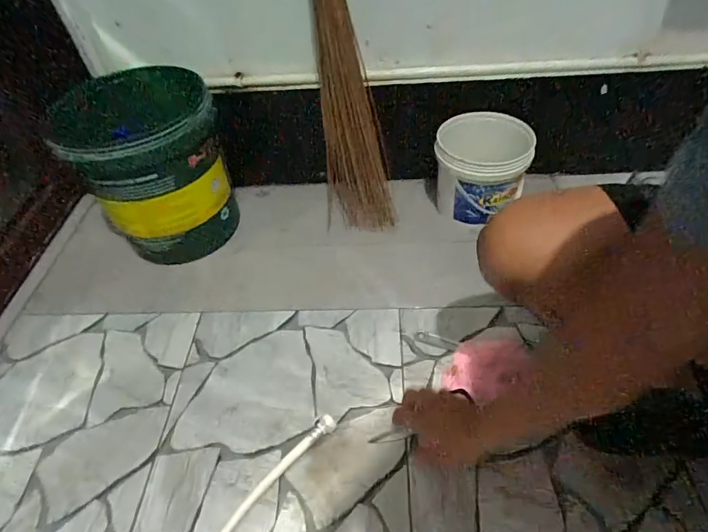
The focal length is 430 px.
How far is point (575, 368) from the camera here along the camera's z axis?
0.692 metres

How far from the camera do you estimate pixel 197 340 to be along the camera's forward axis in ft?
2.684

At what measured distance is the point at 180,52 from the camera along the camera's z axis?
1.054m

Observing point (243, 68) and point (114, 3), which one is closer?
point (114, 3)

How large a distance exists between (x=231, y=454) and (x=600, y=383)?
1.934 feet

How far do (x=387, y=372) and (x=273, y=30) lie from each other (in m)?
0.871

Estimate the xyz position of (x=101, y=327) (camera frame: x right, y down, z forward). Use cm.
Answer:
(-50.8, 12.3, 85.7)

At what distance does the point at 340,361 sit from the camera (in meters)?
0.769

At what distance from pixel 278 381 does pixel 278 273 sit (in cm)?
32.9

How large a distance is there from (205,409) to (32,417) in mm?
308

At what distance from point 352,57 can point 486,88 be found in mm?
312

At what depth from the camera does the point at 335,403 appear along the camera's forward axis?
0.722 metres

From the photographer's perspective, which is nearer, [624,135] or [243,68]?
[624,135]

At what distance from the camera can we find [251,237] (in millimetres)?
997

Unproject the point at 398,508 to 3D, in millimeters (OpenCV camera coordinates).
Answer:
(64, 349, 613)

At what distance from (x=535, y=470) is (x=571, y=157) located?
757 mm

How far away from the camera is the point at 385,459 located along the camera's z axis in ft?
2.144

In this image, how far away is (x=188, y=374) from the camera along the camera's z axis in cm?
77.6

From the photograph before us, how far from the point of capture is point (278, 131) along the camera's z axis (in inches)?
40.91

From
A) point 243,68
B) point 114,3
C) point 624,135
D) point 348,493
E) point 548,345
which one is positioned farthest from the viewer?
point 243,68

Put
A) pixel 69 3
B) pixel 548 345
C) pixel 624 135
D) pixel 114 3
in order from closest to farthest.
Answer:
1. pixel 548 345
2. pixel 69 3
3. pixel 114 3
4. pixel 624 135

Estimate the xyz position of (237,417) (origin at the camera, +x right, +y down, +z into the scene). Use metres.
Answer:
(-0.197, 0.255, 0.718)
